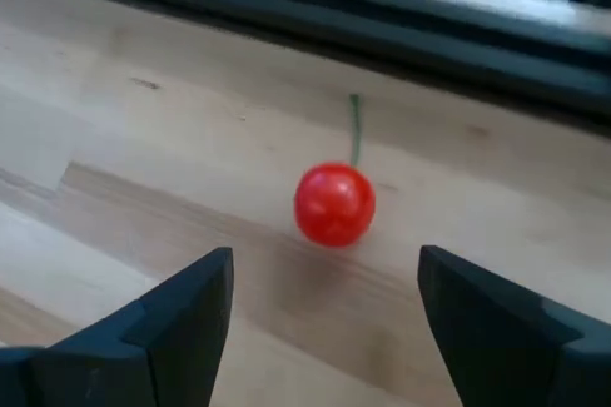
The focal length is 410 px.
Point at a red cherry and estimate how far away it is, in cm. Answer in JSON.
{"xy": [334, 203], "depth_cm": 11.7}
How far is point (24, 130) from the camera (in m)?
0.169
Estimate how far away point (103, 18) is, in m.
0.176
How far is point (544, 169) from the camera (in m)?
0.128
